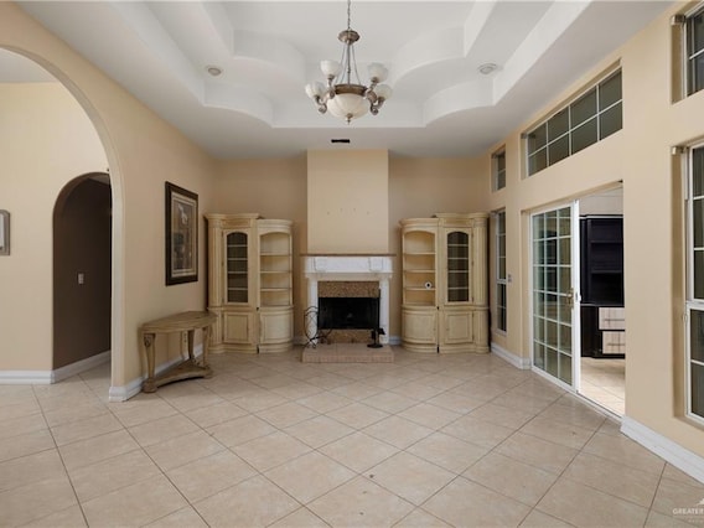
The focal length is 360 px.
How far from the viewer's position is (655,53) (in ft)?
8.77

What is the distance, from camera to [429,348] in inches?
222

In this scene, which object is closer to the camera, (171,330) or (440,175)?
(171,330)

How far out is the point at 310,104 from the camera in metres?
4.72

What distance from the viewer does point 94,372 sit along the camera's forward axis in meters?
4.58

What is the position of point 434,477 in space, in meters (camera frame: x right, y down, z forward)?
(0.53, 1.39, 2.36)

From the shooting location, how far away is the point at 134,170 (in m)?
3.77

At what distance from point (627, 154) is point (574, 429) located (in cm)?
230

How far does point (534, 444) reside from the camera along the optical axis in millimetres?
2802

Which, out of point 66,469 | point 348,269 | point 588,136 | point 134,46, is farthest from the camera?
point 348,269

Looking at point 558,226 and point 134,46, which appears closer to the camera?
point 134,46

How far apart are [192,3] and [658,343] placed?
4464 millimetres

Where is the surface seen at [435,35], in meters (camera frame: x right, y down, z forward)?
(0.85, -2.34, 3.71)

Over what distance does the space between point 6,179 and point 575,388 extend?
6.71 m

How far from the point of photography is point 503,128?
4906 mm

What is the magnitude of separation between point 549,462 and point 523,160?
143 inches

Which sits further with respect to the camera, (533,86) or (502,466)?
(533,86)

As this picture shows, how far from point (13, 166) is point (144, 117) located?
1643mm

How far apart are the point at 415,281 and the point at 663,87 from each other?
3931 millimetres

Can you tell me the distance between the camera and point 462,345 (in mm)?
5666

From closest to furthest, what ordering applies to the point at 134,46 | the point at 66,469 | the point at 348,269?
the point at 66,469 < the point at 134,46 < the point at 348,269

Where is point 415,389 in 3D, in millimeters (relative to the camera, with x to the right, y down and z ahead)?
(703, 1393, 4011)

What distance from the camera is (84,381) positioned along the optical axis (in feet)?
13.9
